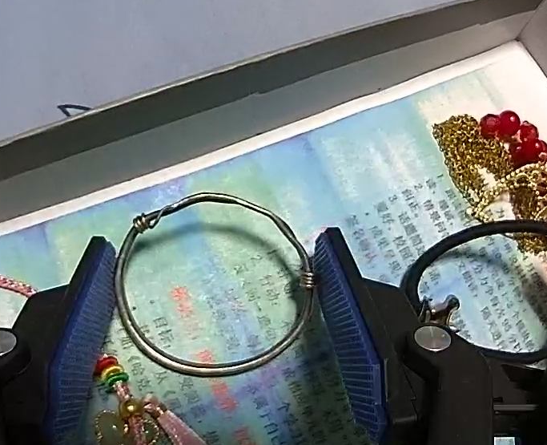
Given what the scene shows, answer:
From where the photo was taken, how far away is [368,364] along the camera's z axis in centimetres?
8.3

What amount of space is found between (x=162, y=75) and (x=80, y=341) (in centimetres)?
9.4

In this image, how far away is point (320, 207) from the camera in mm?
144

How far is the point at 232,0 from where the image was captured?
16.8 cm

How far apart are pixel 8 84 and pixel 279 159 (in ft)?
0.30

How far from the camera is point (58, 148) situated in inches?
4.31

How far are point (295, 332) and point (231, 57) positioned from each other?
9.2 centimetres

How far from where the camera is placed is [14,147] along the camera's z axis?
0.10 m

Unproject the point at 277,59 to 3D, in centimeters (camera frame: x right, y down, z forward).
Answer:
(0.1, -4.1, 12.1)

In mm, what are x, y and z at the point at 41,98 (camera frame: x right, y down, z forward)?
(-73, -38, 140)

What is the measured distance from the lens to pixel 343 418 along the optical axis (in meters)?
0.13

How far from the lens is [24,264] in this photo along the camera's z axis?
0.400ft

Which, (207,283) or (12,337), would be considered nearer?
(12,337)

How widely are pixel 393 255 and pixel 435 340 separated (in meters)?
0.06

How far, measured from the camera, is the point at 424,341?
0.272ft

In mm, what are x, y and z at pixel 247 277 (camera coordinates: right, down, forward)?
(-7, 15, 134)

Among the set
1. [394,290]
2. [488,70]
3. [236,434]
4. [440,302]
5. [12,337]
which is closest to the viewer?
[12,337]

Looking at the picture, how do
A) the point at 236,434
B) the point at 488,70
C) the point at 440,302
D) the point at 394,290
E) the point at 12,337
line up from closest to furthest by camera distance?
the point at 12,337
the point at 394,290
the point at 236,434
the point at 440,302
the point at 488,70

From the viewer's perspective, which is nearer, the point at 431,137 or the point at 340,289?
the point at 340,289

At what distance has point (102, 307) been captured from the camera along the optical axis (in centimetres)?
11.0

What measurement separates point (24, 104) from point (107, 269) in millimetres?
65

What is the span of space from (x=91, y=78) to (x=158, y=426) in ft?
0.35

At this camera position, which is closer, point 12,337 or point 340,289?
point 12,337
